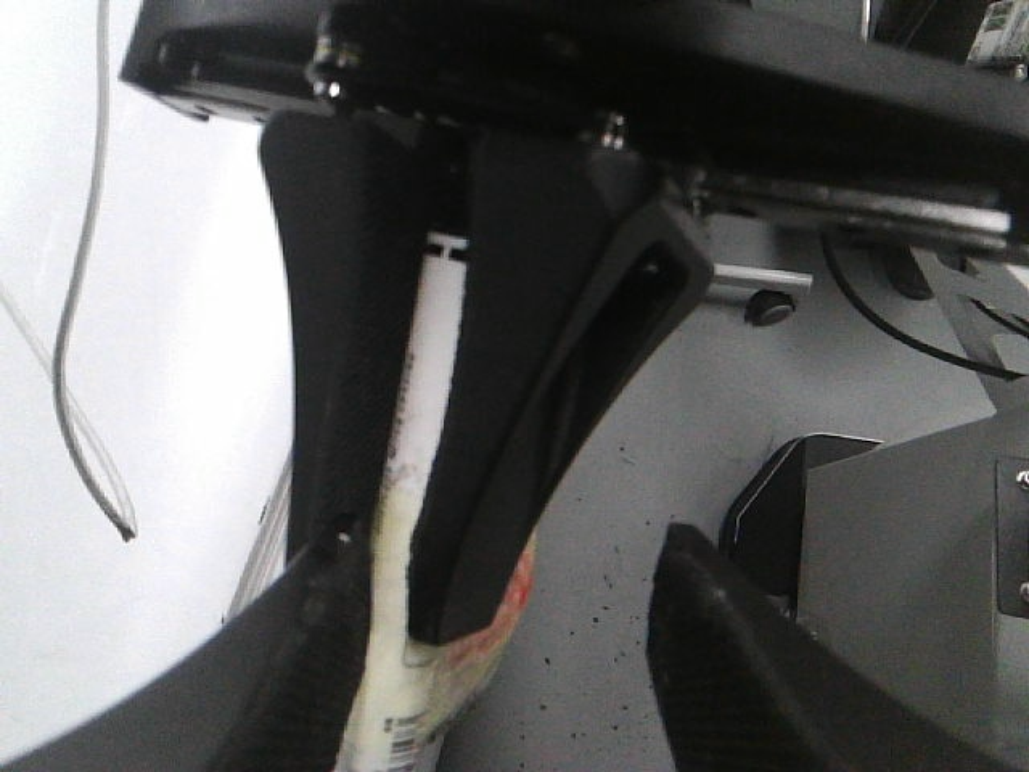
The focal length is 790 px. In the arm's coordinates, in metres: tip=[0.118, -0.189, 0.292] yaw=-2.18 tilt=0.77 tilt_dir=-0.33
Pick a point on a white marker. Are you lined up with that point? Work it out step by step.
White marker: at (404, 708)
Spot straight below the gripper: (512, 579)
Offset right in the picture ≈ -0.015 m
Offset up in the picture ≈ -0.018 m
Picture right, in the arm's axes = (cos(yaw), sin(yaw)) = (cos(-2.18), sin(-2.18)) = (-0.572, -0.820)
Picture up, in the arm's axes = (-sin(yaw), cos(yaw)) = (0.820, -0.572)
Move = offset right * picture right + offset up * picture up = -0.015 * (-0.572, -0.820) + (-0.018) * (0.820, -0.572) = (-0.006, 0.023) m
Goal = tip + move = (0.118, -0.189) + (-0.006, 0.023) = (0.112, -0.166) m
Distance to move = sqrt((-0.006)^2 + 0.023^2) = 0.024 m
Lined up (within 0.02 m)? 0.024 >= 0.02, so no
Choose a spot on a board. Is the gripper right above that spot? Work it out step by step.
Board: at (153, 242)
Spot straight below the gripper: (512, 579)
Offset right in the picture ≈ -0.169 m
Offset up in the picture ≈ 0.136 m
Picture right, in the arm's axes = (cos(yaw), sin(yaw)) = (cos(-2.18), sin(-2.18)) = (-0.572, -0.820)
Picture up, in the arm's axes = (-sin(yaw), cos(yaw)) = (0.820, -0.572)
Move = offset right * picture right + offset up * picture up = -0.169 * (-0.572, -0.820) + 0.136 * (0.820, -0.572) = (0.208, 0.061) m
Goal = tip + move = (0.118, -0.189) + (0.208, 0.061) = (0.326, -0.128) m
Distance to move = sqrt(0.208^2 + 0.061^2) = 0.217 m
Lined up (within 0.02 m)? 0.217 >= 0.02, so no
